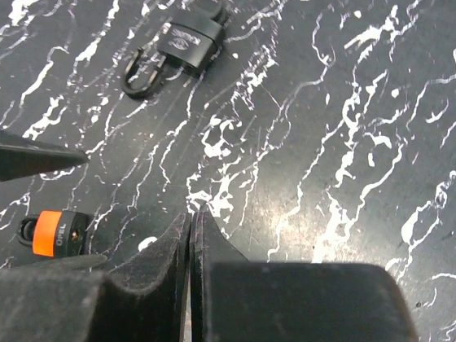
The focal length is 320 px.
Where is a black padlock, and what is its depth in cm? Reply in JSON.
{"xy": [194, 39], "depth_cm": 30.7}
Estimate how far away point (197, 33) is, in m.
0.307
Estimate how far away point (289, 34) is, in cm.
32.1
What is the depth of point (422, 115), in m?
0.281
